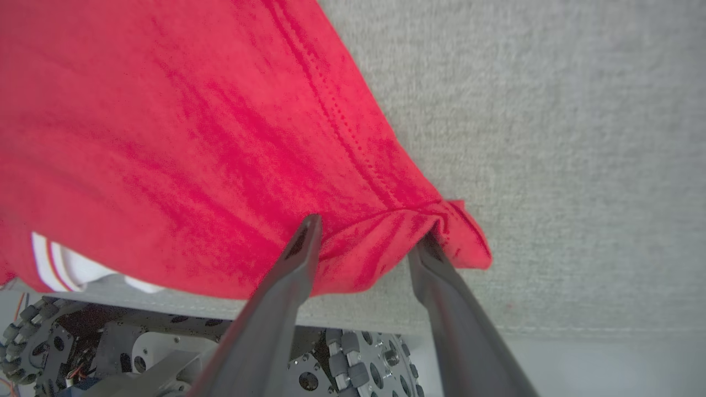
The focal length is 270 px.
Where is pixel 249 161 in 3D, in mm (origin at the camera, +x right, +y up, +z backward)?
(-42, 14, -110)

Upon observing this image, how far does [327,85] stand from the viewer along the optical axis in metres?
0.093

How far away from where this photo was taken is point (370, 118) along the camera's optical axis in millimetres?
95

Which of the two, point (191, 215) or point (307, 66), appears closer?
point (307, 66)

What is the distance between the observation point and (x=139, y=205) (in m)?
0.122

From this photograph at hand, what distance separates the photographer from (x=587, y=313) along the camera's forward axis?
10.6cm

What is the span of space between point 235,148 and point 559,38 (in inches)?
4.76

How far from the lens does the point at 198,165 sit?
11.4 cm

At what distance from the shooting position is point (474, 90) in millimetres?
92

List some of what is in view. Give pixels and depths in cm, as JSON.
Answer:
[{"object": "garment", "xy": [165, 138], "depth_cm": 11.2}]

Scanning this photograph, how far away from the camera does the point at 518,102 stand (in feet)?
0.298

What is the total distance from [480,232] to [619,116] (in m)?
0.059

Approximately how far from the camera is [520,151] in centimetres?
9.3

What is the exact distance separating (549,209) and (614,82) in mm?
46

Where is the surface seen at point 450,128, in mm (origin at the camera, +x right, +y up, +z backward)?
(35, 24, -96)

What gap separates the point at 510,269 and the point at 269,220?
100mm

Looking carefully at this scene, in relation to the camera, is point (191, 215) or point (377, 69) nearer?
point (377, 69)

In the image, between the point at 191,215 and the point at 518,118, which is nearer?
the point at 518,118
